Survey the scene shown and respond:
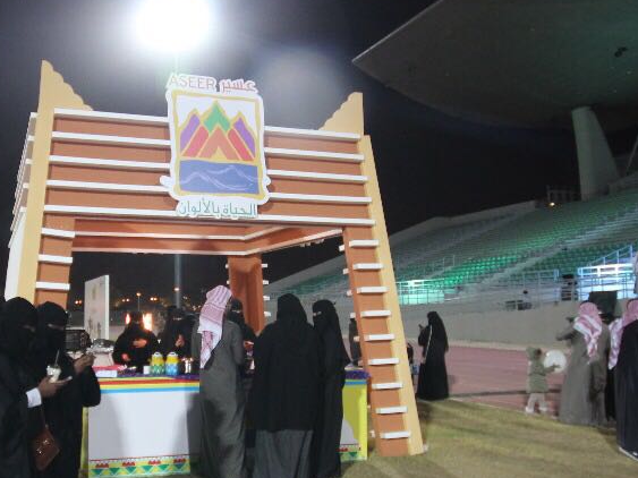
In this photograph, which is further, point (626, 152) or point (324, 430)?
point (626, 152)

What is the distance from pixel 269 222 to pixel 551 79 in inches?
1139

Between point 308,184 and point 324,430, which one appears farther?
point 308,184

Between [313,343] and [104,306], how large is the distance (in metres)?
4.91

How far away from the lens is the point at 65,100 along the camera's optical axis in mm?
6058

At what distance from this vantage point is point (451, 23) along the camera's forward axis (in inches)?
1084

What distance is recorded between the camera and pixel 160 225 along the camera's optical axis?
8.34 meters

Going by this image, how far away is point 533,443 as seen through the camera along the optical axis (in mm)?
8219

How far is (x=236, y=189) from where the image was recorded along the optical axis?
6.53 meters

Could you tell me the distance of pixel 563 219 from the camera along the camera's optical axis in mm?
34021

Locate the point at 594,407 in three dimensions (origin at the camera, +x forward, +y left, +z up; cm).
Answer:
(965, -364, -233)

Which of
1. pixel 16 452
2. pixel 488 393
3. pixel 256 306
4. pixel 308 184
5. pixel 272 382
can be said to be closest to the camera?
pixel 16 452

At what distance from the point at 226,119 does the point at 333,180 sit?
4.52 feet

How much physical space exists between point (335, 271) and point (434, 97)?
12344 mm

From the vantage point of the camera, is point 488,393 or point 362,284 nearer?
point 362,284

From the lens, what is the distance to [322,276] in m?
41.7

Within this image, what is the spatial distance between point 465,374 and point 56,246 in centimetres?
1265

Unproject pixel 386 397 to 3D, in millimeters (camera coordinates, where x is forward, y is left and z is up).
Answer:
(7171, -676, -1723)

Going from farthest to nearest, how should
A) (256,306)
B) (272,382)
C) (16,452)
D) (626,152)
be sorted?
(626,152), (256,306), (272,382), (16,452)

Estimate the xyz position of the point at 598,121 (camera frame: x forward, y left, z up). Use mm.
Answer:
(37381, -13967, 5968)

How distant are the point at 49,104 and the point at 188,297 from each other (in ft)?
180

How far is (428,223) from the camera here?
4425 cm

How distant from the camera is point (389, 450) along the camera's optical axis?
7.06 metres
